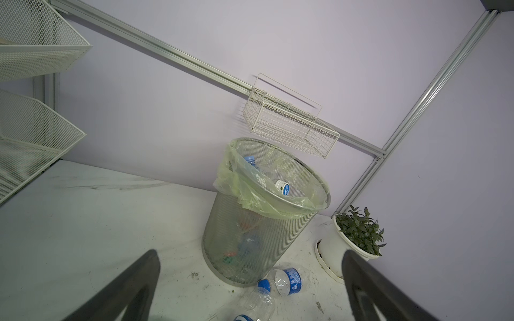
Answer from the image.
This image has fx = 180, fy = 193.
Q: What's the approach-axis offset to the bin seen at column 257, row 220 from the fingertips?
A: 0.207 metres
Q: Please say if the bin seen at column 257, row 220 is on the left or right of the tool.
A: right
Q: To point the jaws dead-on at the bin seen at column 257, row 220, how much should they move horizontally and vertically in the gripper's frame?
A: 0.015 metres right, then 0.175 metres down
